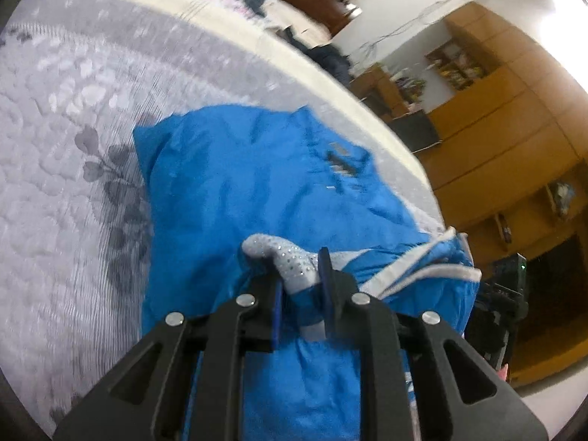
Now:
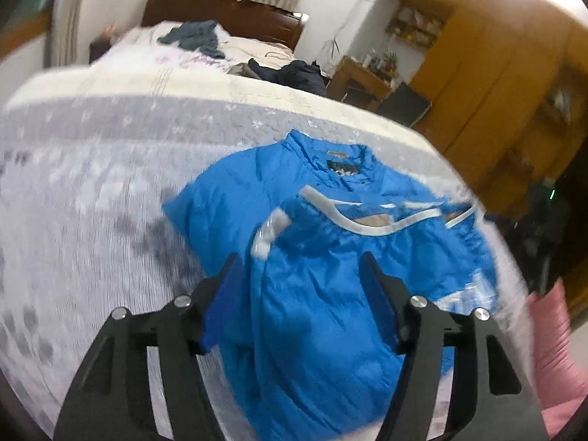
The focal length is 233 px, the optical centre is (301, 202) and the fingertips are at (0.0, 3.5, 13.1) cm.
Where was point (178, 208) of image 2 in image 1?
[149, 140]
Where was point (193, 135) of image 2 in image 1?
[201, 70]
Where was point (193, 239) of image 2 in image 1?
[153, 181]
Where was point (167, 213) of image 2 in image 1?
[136, 142]
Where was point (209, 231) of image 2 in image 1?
[176, 177]
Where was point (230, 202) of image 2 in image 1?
[213, 154]
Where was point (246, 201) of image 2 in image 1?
[230, 159]
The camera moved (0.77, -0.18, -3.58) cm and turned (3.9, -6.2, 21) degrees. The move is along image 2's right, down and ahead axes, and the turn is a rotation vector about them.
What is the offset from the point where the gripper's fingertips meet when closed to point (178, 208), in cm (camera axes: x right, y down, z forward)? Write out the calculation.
In image 1: (149, 140)
Lens distortion: too large to triangulate
Estimated depth ~ 17.5 cm
Right of the camera ~ -10.3 cm
Down from the camera ~ 0.5 cm
From the fingertips = (right, down, depth) - fingertips = (-10.3, 0.5, 17.5) - (0.0, 3.5, 13.1) = (-10.3, -3.0, 4.4) cm
Between the fingers? no
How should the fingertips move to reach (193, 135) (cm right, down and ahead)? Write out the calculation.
In image 1: (201, 70)
Lens distortion: too large to triangulate
Estimated depth ~ 30.3 cm
Right of the camera ~ -15.9 cm
Down from the camera ~ -9.8 cm
From the fingertips = (right, down, depth) - fingertips = (-15.9, -9.8, 30.3) - (0.0, 3.5, 13.1) = (-15.9, -13.3, 17.2) cm
Between the fingers? no
